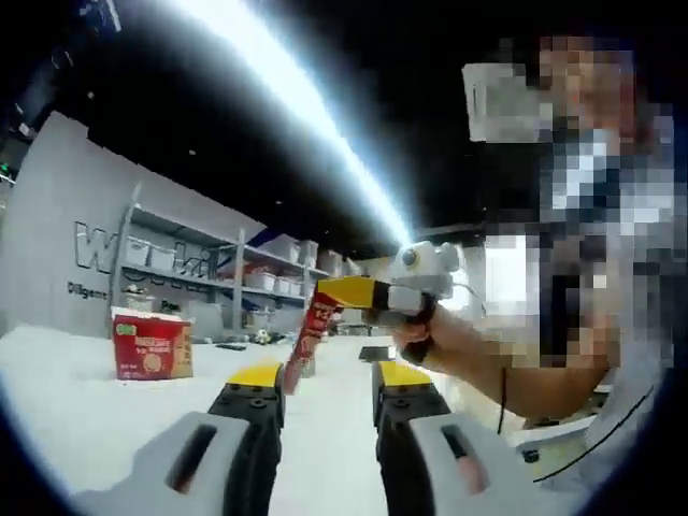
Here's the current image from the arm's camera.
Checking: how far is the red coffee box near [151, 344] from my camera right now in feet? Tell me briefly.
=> Roughly 1.3 feet from the viewpoint.
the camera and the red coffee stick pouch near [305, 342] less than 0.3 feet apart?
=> no
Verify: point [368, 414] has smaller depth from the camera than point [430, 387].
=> no
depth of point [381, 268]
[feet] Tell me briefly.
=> About 18.1 feet.
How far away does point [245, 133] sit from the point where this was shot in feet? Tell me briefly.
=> Estimated at 6.5 feet.
